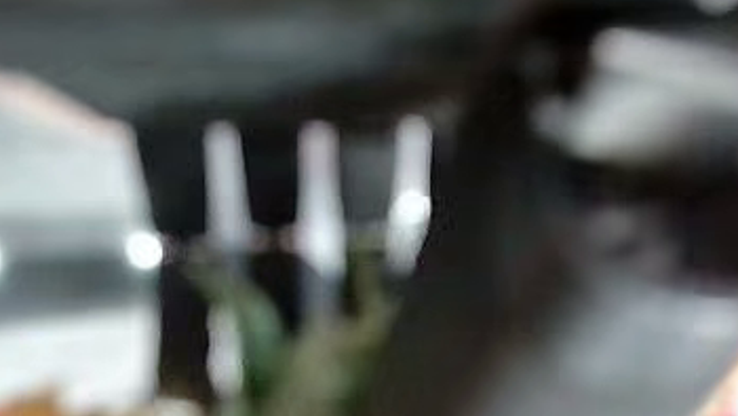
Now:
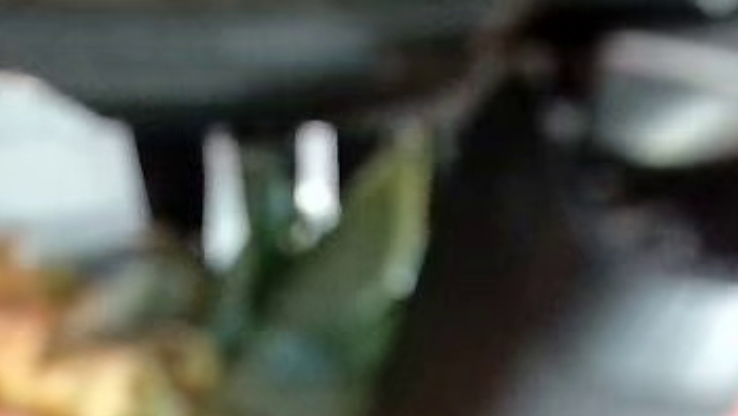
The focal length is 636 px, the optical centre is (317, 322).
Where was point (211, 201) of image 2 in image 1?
[325, 253]
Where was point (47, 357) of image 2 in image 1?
moved
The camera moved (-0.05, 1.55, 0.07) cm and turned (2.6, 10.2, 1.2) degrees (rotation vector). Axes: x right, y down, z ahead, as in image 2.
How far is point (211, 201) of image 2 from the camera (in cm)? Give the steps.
Same point in image 1: (325, 253)
Lens distortion: small
Without the rotation = (325, 253) rotated by (-2.6, -10.2, -1.2) degrees = (210, 282)
Parallax in y = 282 - 201 = 81 px
Pixels from centre = 282 - 322 = -40 px
Depth = (focal length · move down - pixels from centre · move ahead) / parallax = (636 · 1.55 - (-40) · 0.07) / 81 = (985.8 - (-2.8)) / 81 = 988.6 / 81 = 12.2 cm
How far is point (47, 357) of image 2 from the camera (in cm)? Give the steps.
Same point in image 1: it moved, so can't triangulate
Estimated depth ≈ 8.4 cm
